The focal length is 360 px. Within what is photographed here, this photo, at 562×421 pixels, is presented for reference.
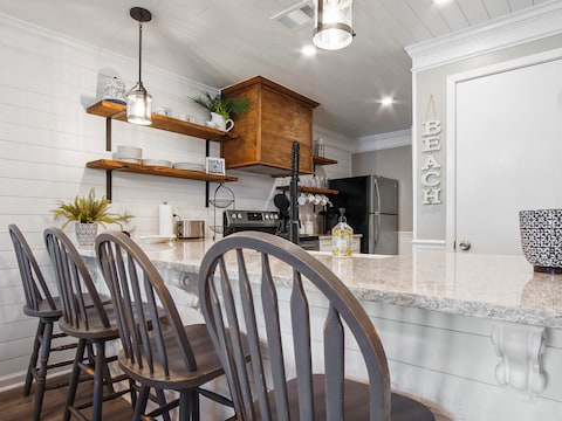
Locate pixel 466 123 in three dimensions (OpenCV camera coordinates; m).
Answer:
(1.37, -0.64, 2.58)

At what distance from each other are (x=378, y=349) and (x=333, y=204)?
4.62 m

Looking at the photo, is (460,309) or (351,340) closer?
(460,309)

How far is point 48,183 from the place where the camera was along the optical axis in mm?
2621

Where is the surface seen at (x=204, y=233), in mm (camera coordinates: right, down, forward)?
(-681, 205, 3260)

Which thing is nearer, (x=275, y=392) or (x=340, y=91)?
(x=275, y=392)

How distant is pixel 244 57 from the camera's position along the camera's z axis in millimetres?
2974

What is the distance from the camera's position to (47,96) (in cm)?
264

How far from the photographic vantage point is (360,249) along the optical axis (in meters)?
4.70

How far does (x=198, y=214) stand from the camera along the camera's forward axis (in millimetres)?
3504

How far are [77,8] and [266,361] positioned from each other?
2437mm

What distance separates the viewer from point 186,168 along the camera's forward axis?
3.09 meters

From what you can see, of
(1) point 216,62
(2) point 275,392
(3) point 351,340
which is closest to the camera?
(2) point 275,392

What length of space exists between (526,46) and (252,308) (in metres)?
2.76

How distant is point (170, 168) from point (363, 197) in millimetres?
2651

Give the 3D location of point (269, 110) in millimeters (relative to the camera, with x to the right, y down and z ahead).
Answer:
(-102, -969, 3485)

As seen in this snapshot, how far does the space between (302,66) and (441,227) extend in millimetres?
1775

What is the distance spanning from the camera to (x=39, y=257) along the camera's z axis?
2.60m

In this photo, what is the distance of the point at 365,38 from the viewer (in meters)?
2.60

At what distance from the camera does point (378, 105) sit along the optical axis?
405cm

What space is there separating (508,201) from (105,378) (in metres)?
2.72

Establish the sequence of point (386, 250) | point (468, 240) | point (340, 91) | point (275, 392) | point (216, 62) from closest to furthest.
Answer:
point (275, 392) < point (468, 240) < point (216, 62) < point (340, 91) < point (386, 250)

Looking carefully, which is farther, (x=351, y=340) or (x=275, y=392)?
(x=351, y=340)
